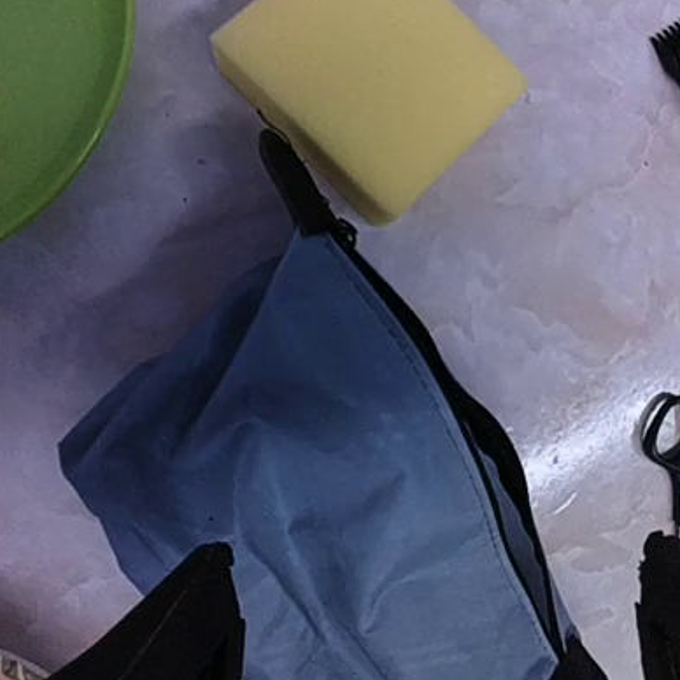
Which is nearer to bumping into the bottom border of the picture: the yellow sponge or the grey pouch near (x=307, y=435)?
the grey pouch
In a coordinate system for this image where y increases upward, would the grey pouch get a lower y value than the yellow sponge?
yes
